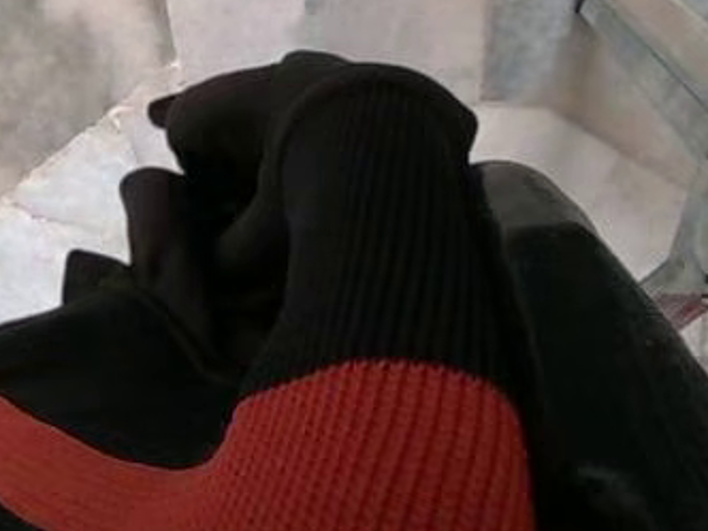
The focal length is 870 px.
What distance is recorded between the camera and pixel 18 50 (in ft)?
2.007

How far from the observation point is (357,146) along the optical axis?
75mm

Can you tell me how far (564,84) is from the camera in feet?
2.206

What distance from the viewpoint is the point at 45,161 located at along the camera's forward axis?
0.617 metres

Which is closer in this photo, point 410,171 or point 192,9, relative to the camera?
point 410,171

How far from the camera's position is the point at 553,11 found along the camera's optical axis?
2.196 ft

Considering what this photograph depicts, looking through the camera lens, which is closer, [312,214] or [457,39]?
[312,214]

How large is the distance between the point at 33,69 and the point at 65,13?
0.048 metres

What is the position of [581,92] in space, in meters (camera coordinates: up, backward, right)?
(0.137, -0.675, 0.179)

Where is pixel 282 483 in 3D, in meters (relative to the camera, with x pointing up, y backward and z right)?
(-0.015, -0.061, -0.005)

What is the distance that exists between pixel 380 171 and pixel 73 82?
23.56 inches

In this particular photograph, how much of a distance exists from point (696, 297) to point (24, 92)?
0.476 meters

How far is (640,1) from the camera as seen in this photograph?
2.230 feet

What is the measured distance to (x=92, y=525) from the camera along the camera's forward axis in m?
0.071

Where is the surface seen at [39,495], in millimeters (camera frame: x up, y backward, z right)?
(-20, -76, -27)

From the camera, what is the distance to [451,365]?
6.3 cm

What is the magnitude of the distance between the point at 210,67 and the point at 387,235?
592 mm

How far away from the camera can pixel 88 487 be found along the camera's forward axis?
75 mm

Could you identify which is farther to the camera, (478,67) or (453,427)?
(478,67)

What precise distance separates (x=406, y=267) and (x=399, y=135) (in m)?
0.015

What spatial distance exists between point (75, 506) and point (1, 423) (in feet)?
0.056
